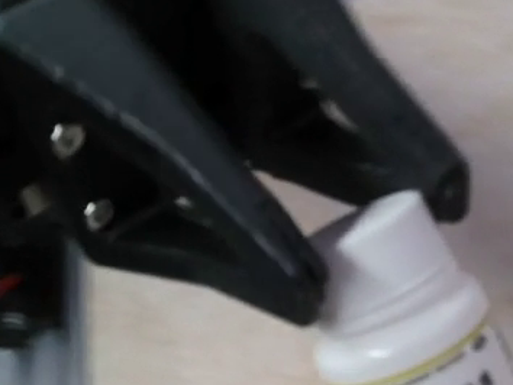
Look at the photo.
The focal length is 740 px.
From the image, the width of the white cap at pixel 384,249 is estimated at 2 cm.
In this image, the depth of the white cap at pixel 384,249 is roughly 11 cm.
